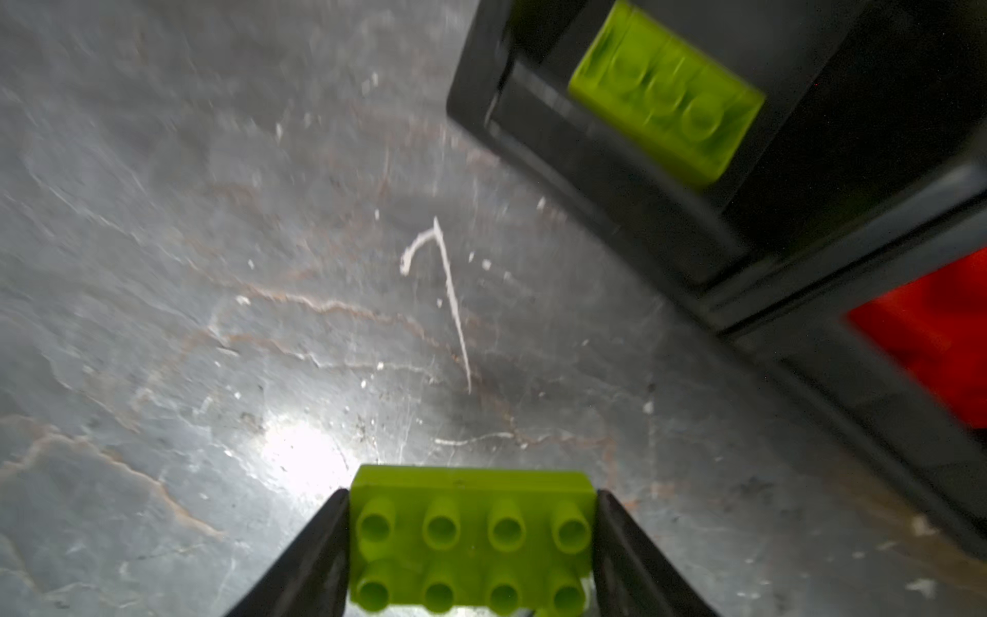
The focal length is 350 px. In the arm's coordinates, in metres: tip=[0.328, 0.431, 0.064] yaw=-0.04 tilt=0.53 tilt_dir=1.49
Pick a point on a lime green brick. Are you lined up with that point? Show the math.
Lime green brick: at (470, 534)
Where the gripper would land: (468, 506)
Offset right in the picture ≈ 0.000 m
Offset up in the picture ≈ -0.001 m
Picture right, in the arm's axes = (cos(yaw), sin(yaw)) = (cos(-0.04), sin(-0.04)) = (0.999, -0.040)
Picture up, in the arm's axes = (-sin(yaw), cos(yaw)) = (0.040, 0.999)
Move = offset right × picture right + offset up × picture up = 0.000 × (0.999, -0.040) + (-0.001) × (0.040, 0.999) = (0.000, -0.001) m
New position = tip + move = (0.328, 0.431) + (0.000, -0.001) = (0.328, 0.430) m
Length of the move = √(0.000² + (-0.001)²) = 0.001 m
Lined up (within 0.02 m)? 0.001 < 0.02, so yes
